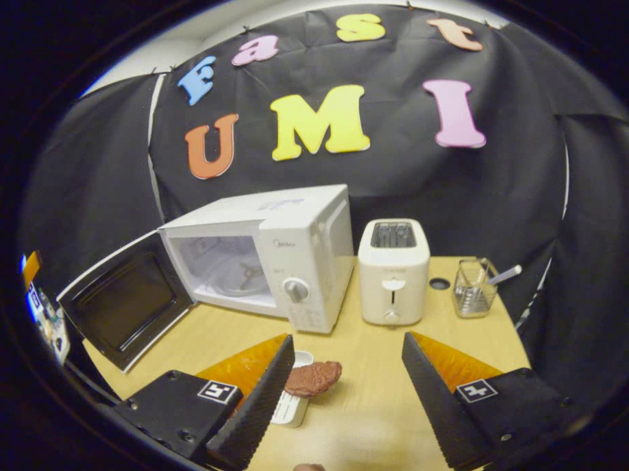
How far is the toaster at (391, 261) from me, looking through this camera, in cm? I'd say 35.5 cm.
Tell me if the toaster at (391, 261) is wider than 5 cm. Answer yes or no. yes
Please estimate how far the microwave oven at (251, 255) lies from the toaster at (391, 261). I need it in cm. I'd say 48.1 cm.
